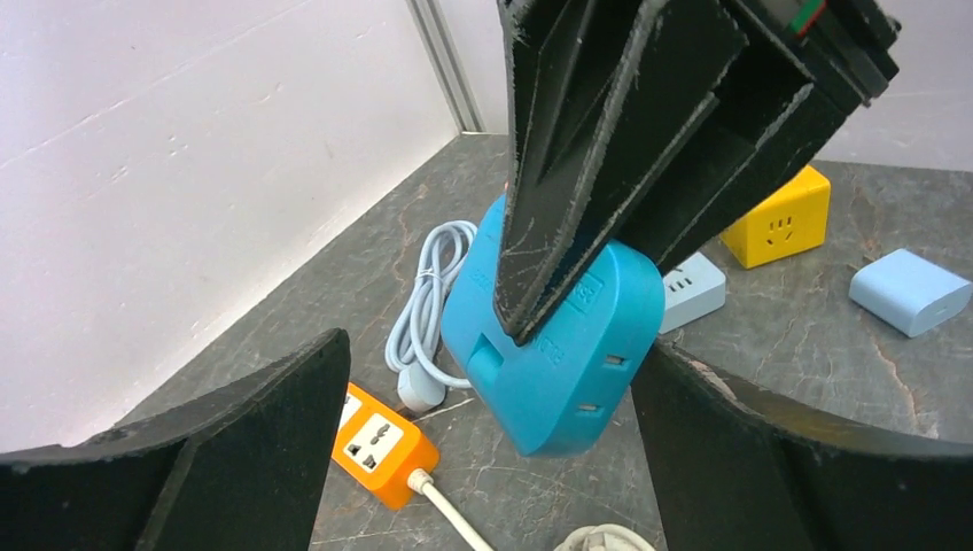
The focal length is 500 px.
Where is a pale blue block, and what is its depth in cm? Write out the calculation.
Position in the image: (913, 293)
Endpoints: (889, 322), (928, 262)
Apparent size = sqrt((928 - 889)**2 + (322 - 262)**2) = 72 px
Physical size ~ 4.4 cm
Depth = focal length * physical size / apparent size = 500 * 4.4 / 72 = 30.6 cm
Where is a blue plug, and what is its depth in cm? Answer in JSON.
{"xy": [549, 383], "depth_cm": 11.2}
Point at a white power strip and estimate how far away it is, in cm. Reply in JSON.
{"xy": [694, 281], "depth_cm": 34.9}
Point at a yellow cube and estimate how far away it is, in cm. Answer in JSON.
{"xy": [781, 229], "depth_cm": 35.2}
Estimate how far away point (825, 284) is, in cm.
34.5
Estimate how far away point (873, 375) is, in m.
0.29
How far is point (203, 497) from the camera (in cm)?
7.3
